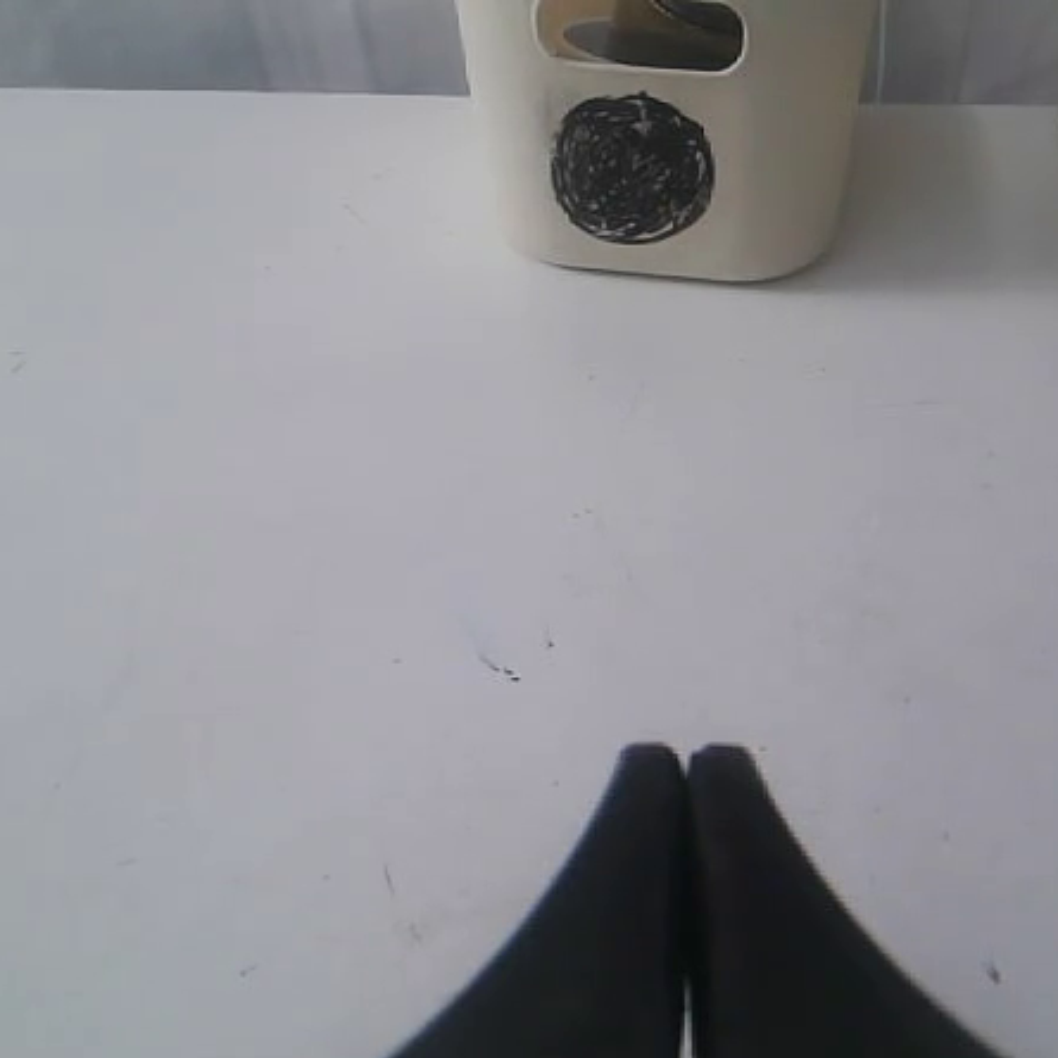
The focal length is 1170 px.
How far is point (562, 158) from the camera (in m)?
0.464
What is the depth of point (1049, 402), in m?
0.442
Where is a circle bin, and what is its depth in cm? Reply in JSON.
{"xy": [669, 136], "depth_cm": 45.2}
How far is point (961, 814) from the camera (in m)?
0.292
